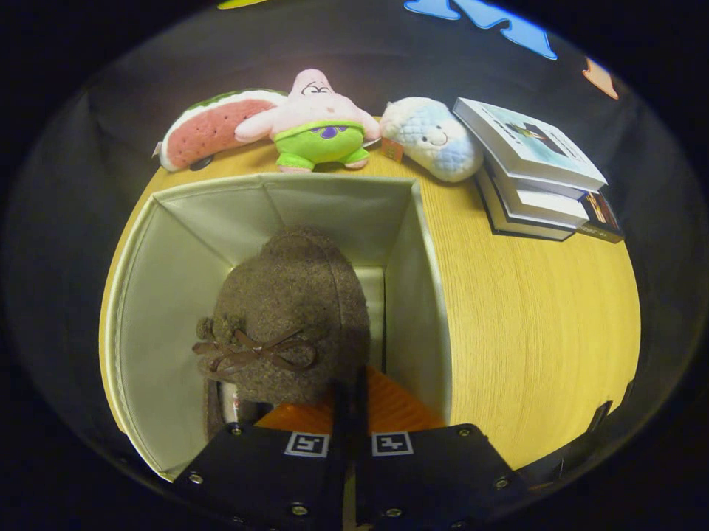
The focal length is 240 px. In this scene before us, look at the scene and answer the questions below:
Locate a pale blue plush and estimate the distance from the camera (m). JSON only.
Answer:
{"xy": [430, 136], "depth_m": 0.282}

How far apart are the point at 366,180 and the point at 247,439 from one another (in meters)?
0.152

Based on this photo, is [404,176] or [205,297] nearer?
[205,297]

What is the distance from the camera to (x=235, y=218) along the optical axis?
0.176 m

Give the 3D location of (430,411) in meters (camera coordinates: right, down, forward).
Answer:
(0.033, 0.072, 0.083)

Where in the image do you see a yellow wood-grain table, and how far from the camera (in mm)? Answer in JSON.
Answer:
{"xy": [544, 317], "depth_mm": 257}

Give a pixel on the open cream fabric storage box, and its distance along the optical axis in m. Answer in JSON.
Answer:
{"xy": [160, 295], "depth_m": 0.151}

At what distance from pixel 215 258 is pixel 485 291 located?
32.3cm

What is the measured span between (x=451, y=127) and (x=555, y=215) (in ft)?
0.695

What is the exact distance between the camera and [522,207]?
256mm

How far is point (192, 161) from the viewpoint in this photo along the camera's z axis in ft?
1.163

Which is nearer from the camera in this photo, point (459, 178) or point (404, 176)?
point (459, 178)

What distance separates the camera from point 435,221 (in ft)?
1.043

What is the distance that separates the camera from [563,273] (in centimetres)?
28.3

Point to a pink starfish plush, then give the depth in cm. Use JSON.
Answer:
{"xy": [315, 121], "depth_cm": 26.2}

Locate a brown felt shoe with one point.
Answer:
(293, 317)

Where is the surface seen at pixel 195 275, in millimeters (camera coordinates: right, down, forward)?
(-154, 9, 198)

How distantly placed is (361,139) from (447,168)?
0.436 ft

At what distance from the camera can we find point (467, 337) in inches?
10.01

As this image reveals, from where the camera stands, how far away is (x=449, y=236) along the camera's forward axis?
30.8cm

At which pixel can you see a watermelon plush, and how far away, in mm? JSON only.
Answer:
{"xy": [207, 129], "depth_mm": 293}

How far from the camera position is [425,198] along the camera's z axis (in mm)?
334

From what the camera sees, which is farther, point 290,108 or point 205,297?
point 290,108
